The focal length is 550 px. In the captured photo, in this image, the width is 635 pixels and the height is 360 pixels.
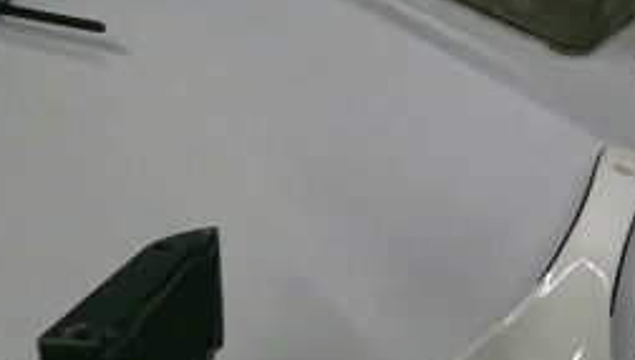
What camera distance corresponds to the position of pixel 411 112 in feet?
0.645

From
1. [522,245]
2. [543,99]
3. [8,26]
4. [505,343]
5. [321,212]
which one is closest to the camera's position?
[505,343]

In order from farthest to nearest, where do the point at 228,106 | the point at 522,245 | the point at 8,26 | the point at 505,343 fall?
1. the point at 8,26
2. the point at 228,106
3. the point at 522,245
4. the point at 505,343

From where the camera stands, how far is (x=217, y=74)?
230 mm

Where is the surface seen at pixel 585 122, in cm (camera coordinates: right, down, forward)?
(9.2, -2.0, 18.0)

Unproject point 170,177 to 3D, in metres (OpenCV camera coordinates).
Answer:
(-0.049, 0.000, 0.191)

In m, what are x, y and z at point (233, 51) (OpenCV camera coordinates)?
(-0.035, -0.054, 0.241)

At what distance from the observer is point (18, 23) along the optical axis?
283mm

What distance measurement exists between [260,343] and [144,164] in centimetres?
8.6

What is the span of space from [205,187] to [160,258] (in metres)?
0.104

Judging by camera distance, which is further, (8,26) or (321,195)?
(8,26)

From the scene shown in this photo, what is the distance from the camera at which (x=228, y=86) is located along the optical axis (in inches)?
8.77

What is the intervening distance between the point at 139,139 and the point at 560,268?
15.1 centimetres

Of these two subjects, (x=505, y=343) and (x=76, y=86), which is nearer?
(x=505, y=343)

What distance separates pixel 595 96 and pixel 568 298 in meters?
0.095

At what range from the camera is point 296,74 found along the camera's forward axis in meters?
0.223

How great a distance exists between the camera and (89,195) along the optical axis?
0.191m

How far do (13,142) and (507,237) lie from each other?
7.15 inches

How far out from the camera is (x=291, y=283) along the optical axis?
153mm

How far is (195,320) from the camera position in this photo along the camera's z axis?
82 millimetres

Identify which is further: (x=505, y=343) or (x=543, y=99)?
(x=543, y=99)

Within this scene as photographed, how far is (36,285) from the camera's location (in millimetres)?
167
